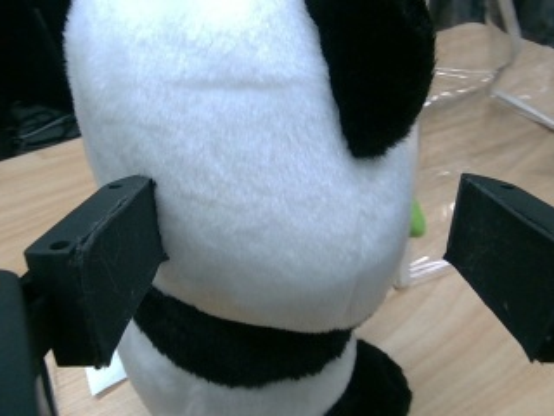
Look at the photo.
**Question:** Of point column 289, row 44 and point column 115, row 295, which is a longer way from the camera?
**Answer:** Point column 289, row 44

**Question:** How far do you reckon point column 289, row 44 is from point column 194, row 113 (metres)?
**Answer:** 0.032 m

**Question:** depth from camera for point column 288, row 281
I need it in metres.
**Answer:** 0.109 m

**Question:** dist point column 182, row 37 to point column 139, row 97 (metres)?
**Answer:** 0.021 m

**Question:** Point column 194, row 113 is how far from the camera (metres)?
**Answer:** 0.104 m

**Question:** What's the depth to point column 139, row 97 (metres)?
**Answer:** 0.107 m

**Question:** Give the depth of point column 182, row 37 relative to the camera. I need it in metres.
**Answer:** 0.102 m

